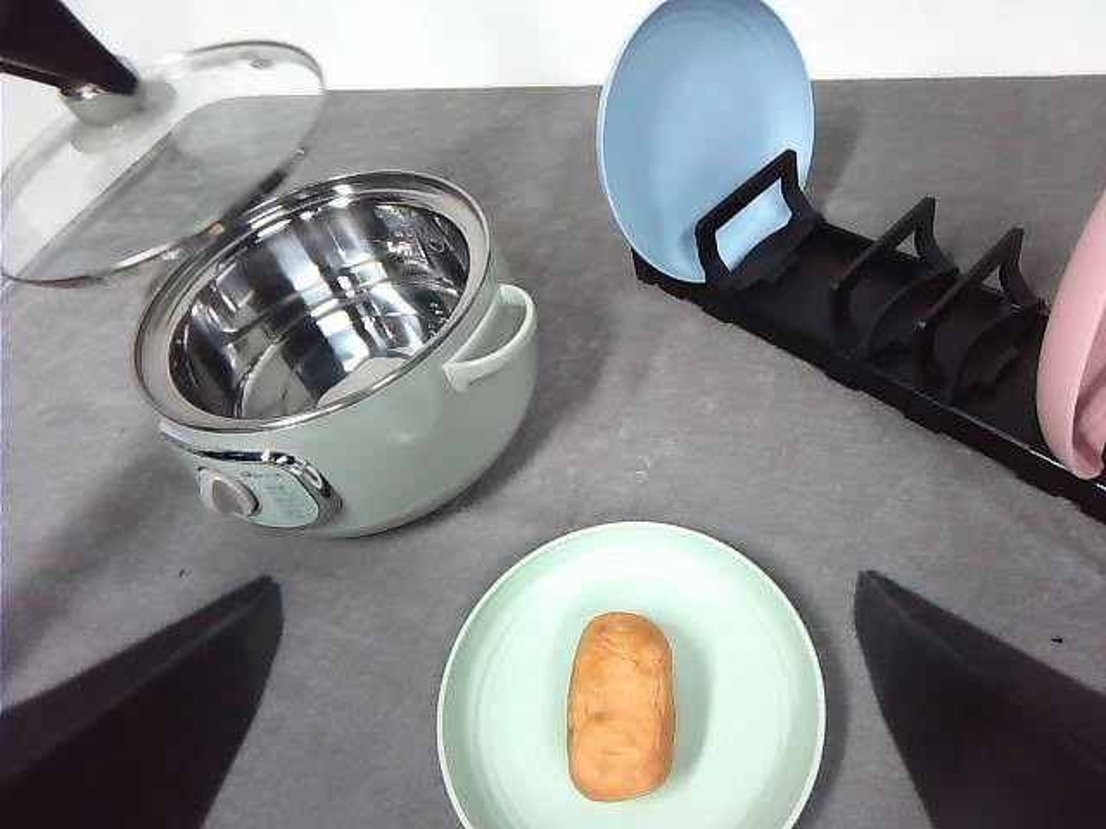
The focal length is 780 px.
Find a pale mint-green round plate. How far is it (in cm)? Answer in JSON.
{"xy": [750, 698], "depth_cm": 40.7}
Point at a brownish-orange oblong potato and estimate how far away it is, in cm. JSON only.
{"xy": [619, 689], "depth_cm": 37.6}
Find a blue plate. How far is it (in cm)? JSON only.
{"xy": [709, 95], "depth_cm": 57.3}
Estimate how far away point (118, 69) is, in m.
0.423
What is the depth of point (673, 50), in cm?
54.0
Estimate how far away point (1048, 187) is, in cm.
60.3
